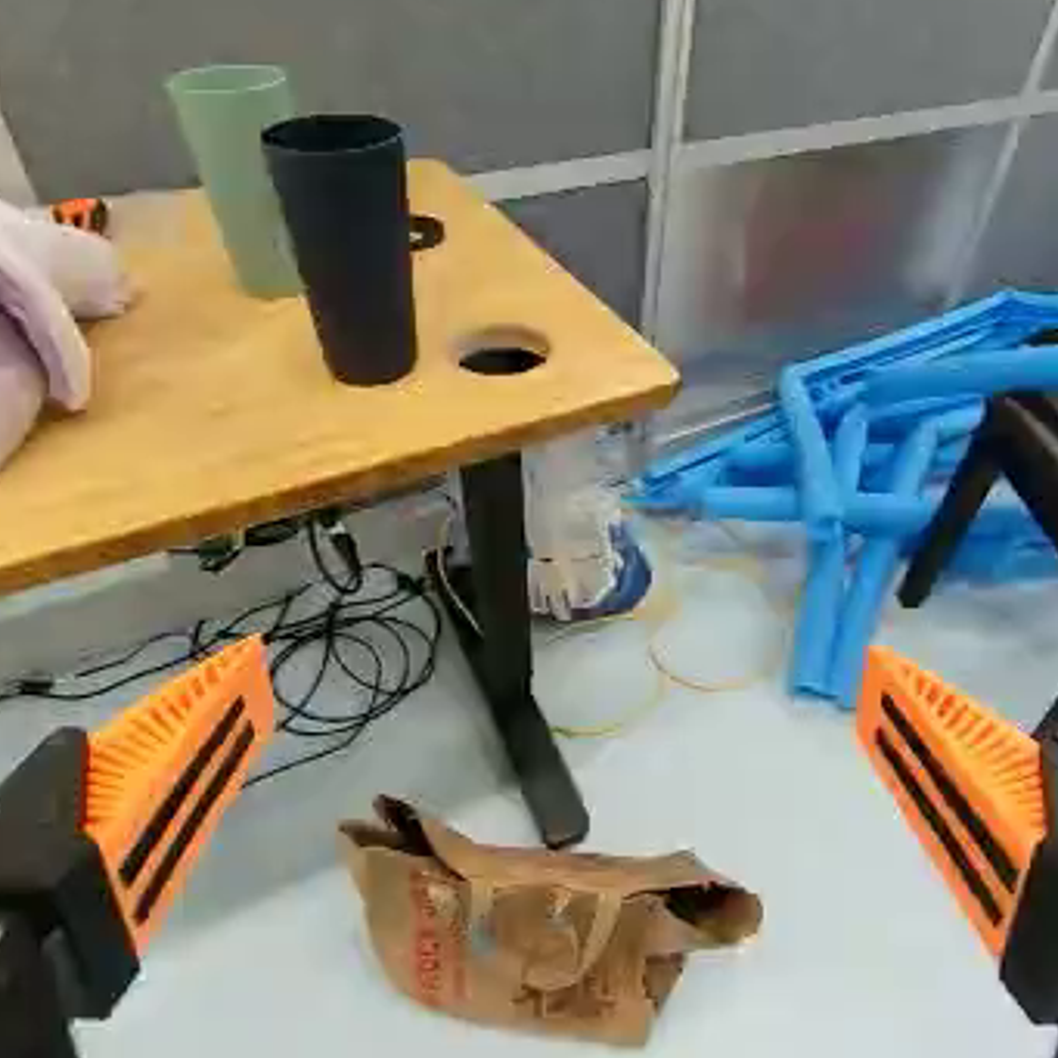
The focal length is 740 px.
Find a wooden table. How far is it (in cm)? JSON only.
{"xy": [252, 451], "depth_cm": 48.5}
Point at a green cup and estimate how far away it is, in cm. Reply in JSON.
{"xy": [237, 178], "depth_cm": 57.1}
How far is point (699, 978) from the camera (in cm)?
88.0
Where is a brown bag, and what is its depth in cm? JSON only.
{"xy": [532, 935], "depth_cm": 71.1}
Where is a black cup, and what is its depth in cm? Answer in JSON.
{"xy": [349, 249], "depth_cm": 47.5}
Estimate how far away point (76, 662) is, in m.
1.205
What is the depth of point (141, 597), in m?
1.200
